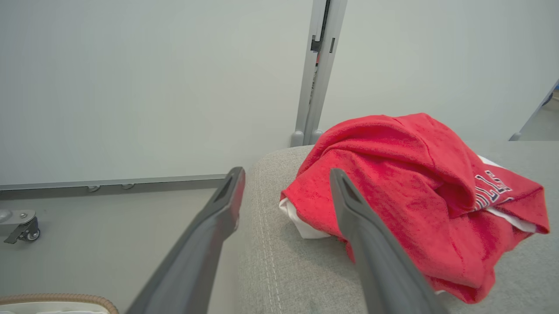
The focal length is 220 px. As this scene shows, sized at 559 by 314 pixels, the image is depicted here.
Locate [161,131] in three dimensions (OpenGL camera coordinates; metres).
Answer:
(-0.321, 0.067, -0.580)

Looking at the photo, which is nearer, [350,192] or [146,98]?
[350,192]

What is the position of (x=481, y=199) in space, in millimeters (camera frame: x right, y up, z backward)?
(170, -37, -173)

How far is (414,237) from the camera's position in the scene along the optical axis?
14.6 centimetres

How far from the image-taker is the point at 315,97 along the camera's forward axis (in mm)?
617

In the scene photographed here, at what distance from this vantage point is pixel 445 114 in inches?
28.85

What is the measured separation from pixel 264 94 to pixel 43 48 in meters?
0.490

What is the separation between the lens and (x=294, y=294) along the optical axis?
19.6 cm

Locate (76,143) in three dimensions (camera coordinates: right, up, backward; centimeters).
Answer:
(-54.0, 3.3, -55.0)

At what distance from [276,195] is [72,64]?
1.782 ft

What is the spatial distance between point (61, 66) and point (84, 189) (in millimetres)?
432

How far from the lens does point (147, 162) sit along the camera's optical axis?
0.627 meters

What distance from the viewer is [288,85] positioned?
579 mm

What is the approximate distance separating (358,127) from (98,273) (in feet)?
2.166

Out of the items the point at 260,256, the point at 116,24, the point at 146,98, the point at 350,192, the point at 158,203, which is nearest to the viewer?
the point at 350,192

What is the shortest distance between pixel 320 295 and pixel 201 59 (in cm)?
51.8

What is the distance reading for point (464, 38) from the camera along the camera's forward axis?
1.925 feet

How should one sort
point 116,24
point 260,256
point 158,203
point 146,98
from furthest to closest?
point 158,203, point 146,98, point 116,24, point 260,256

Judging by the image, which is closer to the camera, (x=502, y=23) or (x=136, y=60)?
(x=136, y=60)

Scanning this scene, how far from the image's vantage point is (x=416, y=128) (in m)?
0.184

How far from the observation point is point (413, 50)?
58.3 centimetres

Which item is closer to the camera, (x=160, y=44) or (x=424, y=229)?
(x=424, y=229)

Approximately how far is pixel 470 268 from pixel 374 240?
5.34 inches
